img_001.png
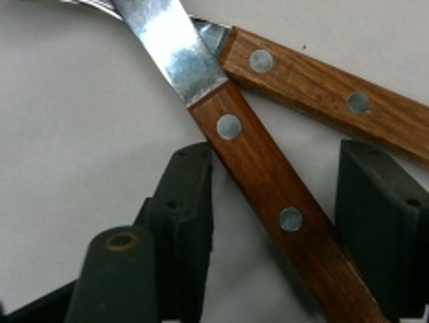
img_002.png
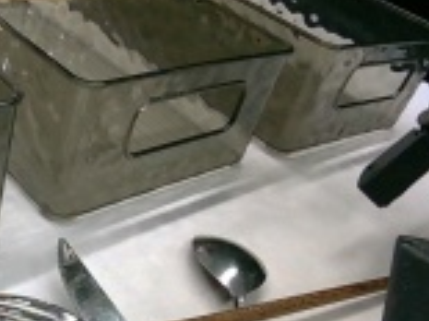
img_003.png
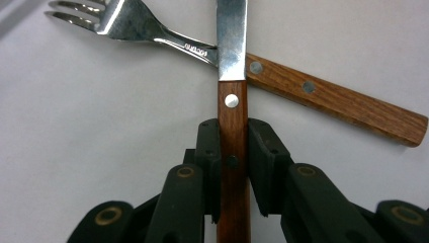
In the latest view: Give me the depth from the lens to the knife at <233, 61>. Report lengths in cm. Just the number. 9.2
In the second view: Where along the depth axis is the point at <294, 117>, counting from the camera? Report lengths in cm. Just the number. 40.1
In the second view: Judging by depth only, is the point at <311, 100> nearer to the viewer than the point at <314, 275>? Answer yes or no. No
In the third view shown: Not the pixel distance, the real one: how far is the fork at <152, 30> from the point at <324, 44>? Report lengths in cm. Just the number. 9.1
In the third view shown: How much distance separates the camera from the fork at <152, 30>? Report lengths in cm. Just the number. 10.8
